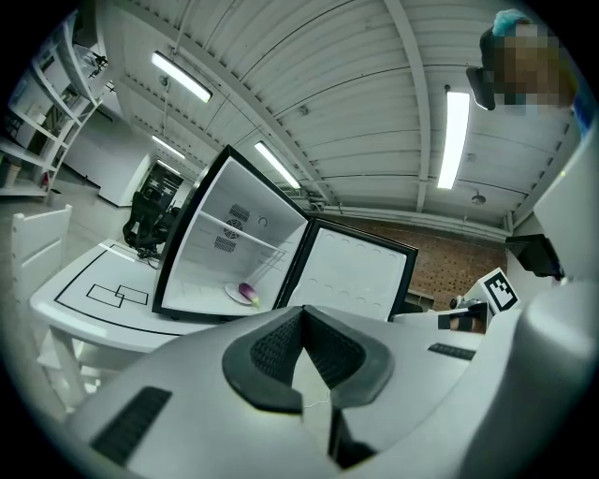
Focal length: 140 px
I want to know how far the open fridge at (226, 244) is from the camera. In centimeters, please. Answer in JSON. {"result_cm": 54.0}
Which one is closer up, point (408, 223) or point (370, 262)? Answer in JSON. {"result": "point (370, 262)"}
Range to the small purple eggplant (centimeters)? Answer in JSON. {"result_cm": 51.1}
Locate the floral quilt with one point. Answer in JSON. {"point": null}
